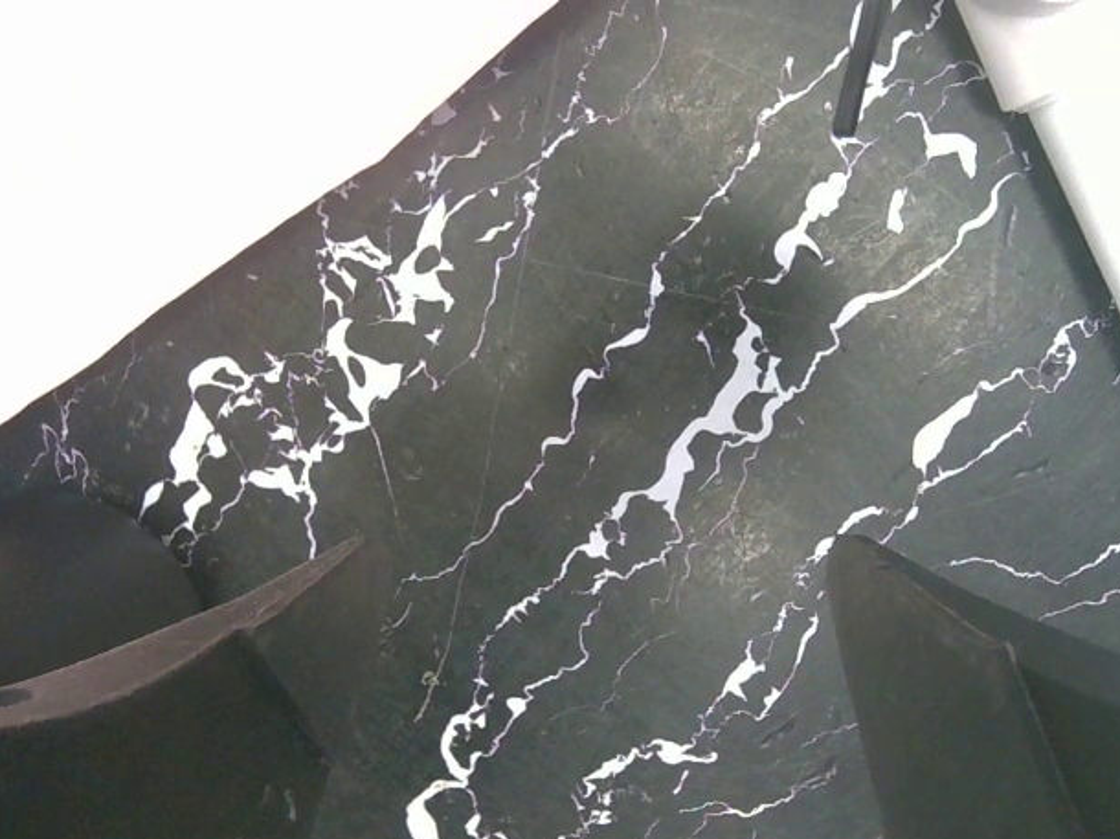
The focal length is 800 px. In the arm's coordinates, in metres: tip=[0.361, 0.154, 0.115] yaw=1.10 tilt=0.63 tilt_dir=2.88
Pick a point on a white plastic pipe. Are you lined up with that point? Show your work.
White plastic pipe: pixel (1060, 46)
Spot straight below the gripper: (635, 425)
Gap right in the picture ≈ 0.097 m
Gap up in the picture ≈ 0.096 m
Picture right, in the arm's axes = (cos(yaw), sin(yaw)) = (cos(1.10), sin(1.10)) = (0.454, 0.891)
Picture up, in the arm's axes = (-sin(yaw), cos(yaw)) = (-0.891, 0.454)
Move = gap right × picture right + gap up × picture up = 0.097 × (0.454, 0.891) + 0.096 × (-0.891, 0.454) = (-0.041, 0.130) m
New position = tip + move = (0.361, 0.154) + (-0.041, 0.130) = (0.320, 0.284) m
Length of the move = √((-0.041)² + 0.130²) = 0.136 m
Lined up (within 0.02 m)? 0.136 ≥ 0.02, so no
